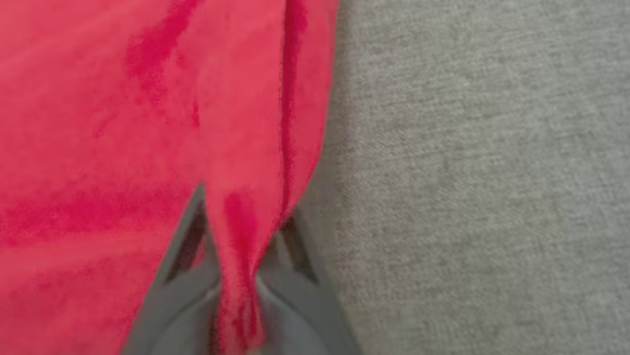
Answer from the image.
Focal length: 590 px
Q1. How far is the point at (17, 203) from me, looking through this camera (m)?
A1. 0.136 m

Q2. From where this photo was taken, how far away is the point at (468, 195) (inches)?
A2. 5.1 in

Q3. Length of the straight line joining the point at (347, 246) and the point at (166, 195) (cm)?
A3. 4.2 cm

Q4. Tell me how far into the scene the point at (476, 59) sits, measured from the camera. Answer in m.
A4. 0.144 m

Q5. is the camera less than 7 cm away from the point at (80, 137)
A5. No

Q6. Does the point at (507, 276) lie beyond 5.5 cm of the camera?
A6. Yes

